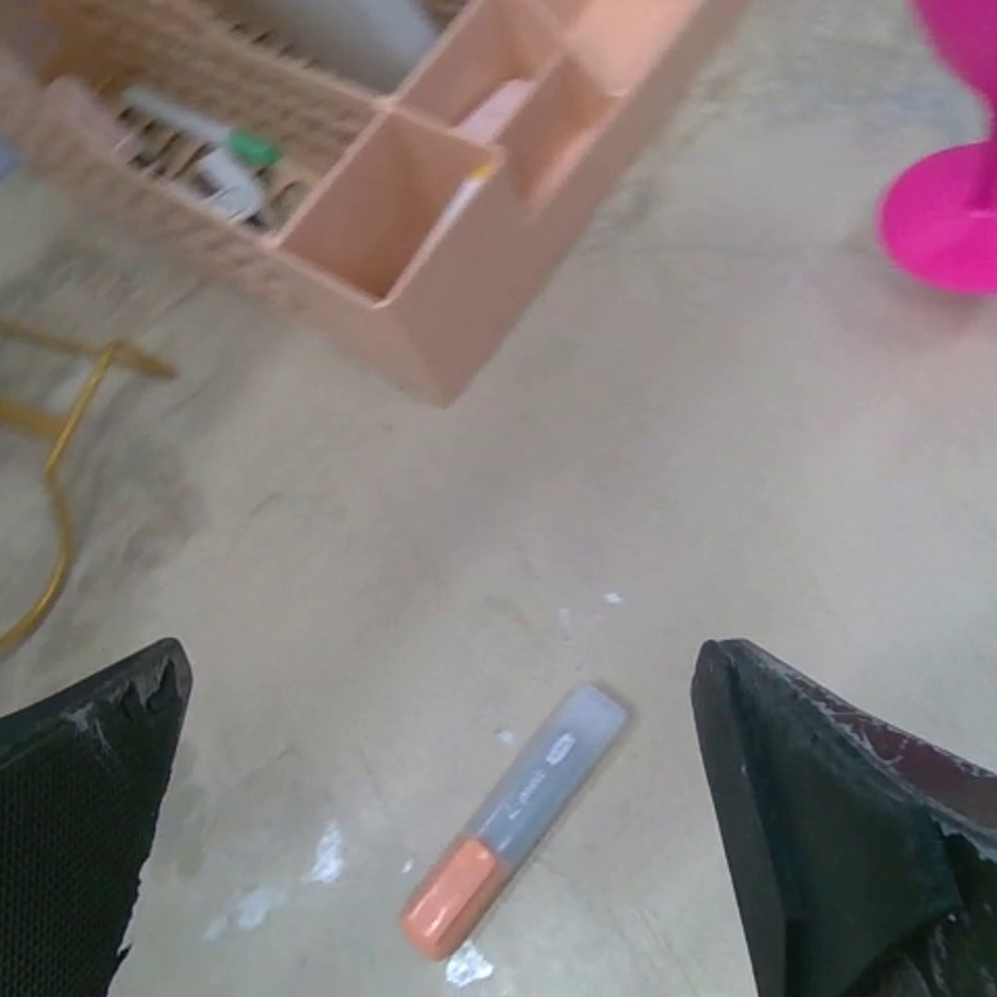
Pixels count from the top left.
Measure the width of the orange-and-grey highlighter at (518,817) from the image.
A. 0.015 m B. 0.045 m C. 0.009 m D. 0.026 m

D

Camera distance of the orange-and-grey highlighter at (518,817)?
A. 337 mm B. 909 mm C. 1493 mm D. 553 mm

A

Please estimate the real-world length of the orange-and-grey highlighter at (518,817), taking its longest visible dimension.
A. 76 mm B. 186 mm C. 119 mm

C

